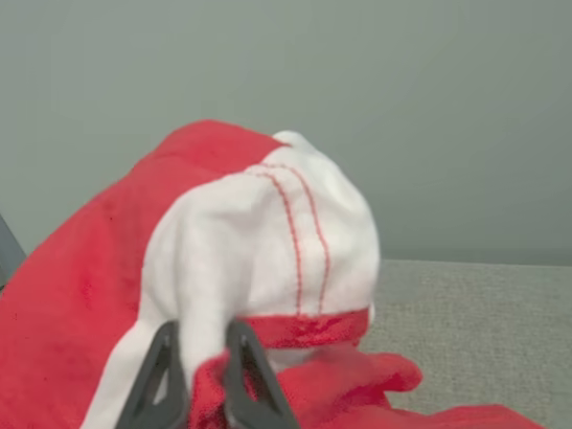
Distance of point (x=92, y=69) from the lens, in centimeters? About 52.1 centimeters.
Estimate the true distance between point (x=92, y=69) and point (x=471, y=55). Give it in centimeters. About 34.9 centimeters.
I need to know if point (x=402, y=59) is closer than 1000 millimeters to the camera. Yes.
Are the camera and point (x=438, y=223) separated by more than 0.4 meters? Yes.
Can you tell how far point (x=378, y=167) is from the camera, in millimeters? About 554 millimeters.
